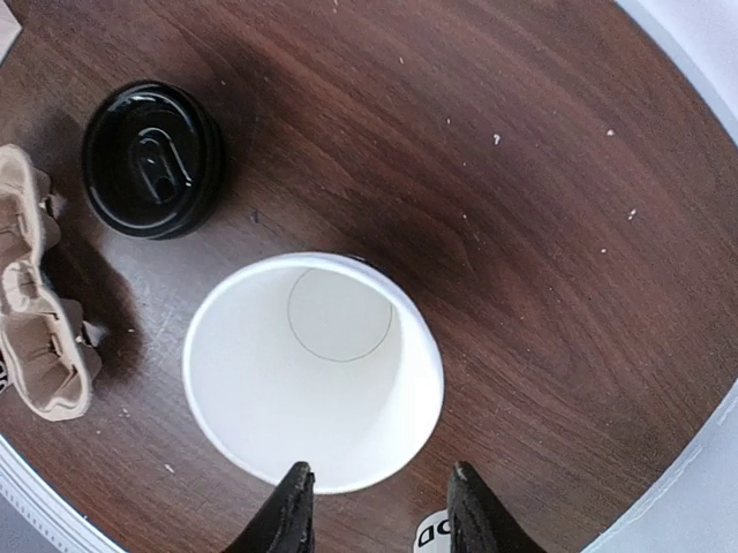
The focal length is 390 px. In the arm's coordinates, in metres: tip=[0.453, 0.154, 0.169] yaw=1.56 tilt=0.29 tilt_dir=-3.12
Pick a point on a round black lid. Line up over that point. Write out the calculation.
Round black lid: at (152, 146)
Going straight down, the gripper lands at: (381, 334)
Gap right in the picture ≈ -0.132 m
Gap up in the picture ≈ 0.119 m
Picture right, in the arm's axes = (cos(yaw), sin(yaw)) = (cos(1.56), sin(1.56)) = (0.011, 1.000)
Picture up, in the arm's axes = (-sin(yaw), cos(yaw)) = (-1.000, 0.011)
Move = gap right × picture right + gap up × picture up = -0.132 × (0.011, 1.000) + 0.119 × (-1.000, 0.011) = (-0.120, -0.131) m
Goal = tip + move = (0.453, 0.154) + (-0.120, -0.131) = (0.333, 0.023) m
Distance to move = √((-0.120)² + (-0.131)²) = 0.178 m
Already lined up (within 0.02 m)? 0.178 ≥ 0.02, so no
